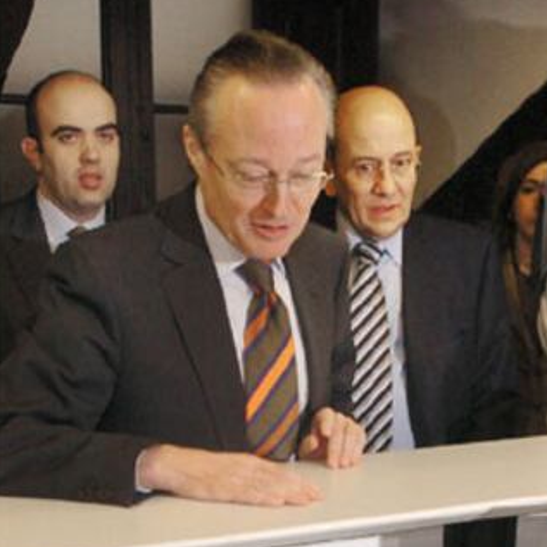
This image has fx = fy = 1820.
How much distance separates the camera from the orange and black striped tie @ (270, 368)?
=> Approx. 2.36 metres
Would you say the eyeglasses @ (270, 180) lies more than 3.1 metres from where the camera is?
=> No
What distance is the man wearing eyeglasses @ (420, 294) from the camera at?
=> Approx. 2.47 metres
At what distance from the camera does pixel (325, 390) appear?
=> Approx. 2.40 metres
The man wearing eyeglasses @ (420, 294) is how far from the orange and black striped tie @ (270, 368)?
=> Approx. 0.25 metres
